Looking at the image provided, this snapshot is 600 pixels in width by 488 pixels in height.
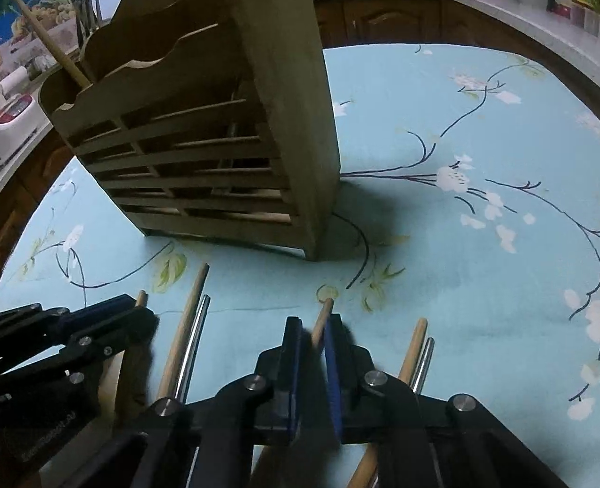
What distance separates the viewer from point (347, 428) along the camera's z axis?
0.197 feet

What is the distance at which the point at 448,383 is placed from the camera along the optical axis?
3.84 inches

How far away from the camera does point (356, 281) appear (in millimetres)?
137

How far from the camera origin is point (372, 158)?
0.611 ft

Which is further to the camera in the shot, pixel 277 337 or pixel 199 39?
pixel 277 337

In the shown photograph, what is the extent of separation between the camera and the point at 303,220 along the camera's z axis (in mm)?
131

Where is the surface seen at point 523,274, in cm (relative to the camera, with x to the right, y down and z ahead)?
(11.2, 1.5, 11.3)

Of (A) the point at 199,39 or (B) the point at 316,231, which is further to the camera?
(B) the point at 316,231

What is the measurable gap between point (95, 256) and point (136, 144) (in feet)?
0.469

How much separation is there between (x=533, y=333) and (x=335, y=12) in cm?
112.8

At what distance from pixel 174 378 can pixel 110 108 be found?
13.1 cm

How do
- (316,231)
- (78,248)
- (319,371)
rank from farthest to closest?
(78,248) → (316,231) → (319,371)

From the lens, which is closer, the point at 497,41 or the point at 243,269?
the point at 243,269

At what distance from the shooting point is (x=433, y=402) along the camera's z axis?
65 mm

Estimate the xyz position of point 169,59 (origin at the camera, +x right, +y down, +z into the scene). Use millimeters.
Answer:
(-43, -60, 73)

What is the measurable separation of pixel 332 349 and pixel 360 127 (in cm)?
17.7

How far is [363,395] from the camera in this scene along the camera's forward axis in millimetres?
72

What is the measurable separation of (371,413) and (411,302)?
0.069m

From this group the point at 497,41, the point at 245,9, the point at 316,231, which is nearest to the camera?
the point at 245,9

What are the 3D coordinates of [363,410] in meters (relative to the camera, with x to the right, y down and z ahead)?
(0.016, 0.044, 0.066)

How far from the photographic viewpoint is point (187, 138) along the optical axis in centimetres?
10.7

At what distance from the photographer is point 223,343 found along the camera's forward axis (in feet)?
0.439

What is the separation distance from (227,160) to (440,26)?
113.7 cm
